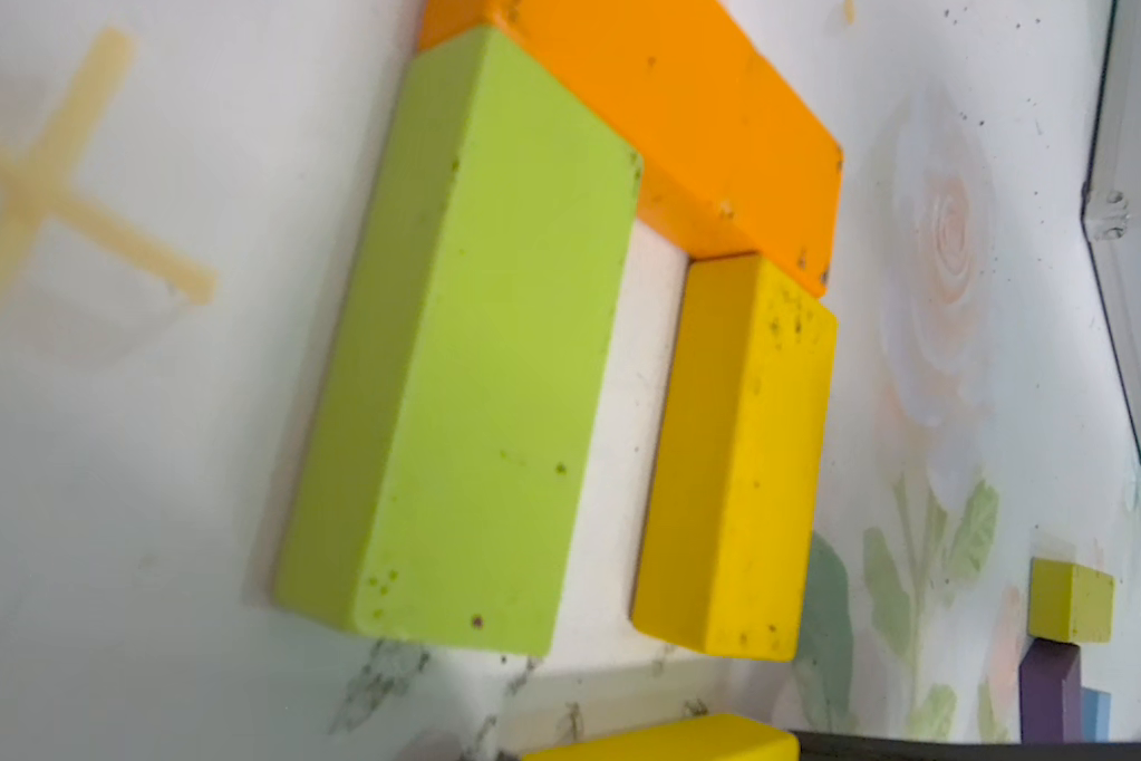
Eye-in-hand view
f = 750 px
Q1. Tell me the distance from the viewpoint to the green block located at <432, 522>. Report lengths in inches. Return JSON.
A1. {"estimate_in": 3.0}

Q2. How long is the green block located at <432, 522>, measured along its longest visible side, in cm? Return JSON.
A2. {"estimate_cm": 6.0}

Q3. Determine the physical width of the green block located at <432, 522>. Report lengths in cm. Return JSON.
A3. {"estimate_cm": 3.2}

